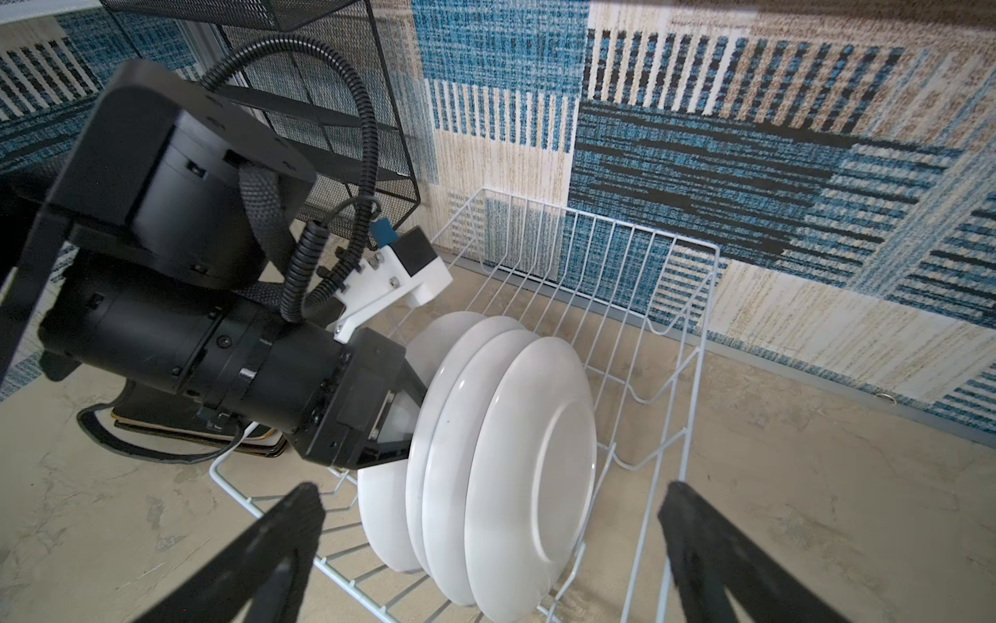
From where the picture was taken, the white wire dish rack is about 524 millimetres away.
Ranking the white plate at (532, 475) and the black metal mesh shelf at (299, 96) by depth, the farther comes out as the black metal mesh shelf.
